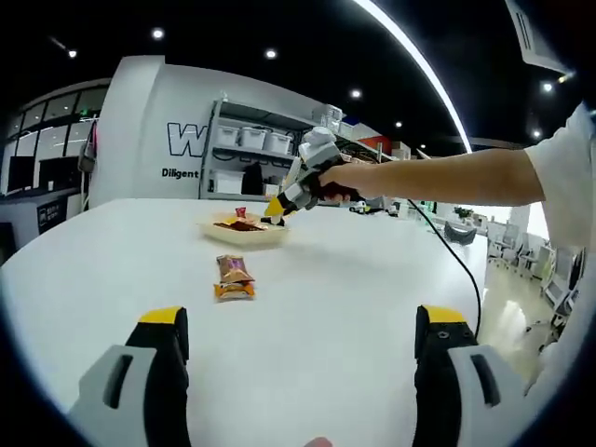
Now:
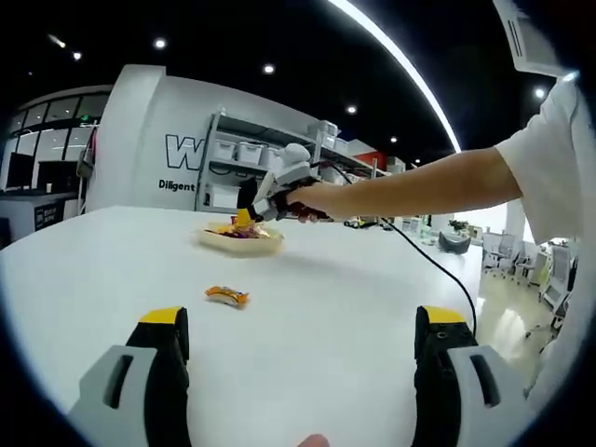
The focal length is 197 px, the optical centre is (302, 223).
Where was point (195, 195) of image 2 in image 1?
[198, 181]
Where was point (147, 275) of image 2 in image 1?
[151, 272]
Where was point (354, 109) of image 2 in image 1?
[358, 94]
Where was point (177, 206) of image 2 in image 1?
[181, 194]
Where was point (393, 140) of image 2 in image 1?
[398, 125]
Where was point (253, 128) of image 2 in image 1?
[256, 113]
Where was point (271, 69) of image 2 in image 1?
[274, 54]
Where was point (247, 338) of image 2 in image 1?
[254, 338]
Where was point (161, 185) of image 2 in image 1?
[164, 174]
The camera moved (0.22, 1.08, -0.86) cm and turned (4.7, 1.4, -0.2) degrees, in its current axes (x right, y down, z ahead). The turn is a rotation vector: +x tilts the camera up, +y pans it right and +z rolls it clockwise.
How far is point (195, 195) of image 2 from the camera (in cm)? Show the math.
Match in image 1: (198, 181)
Lens distortion: too large to triangulate
Depth ~ 244.6 cm
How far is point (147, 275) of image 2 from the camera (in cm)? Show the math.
Match in image 1: (151, 272)
Lens distortion: too large to triangulate
Depth ~ 19.7 cm
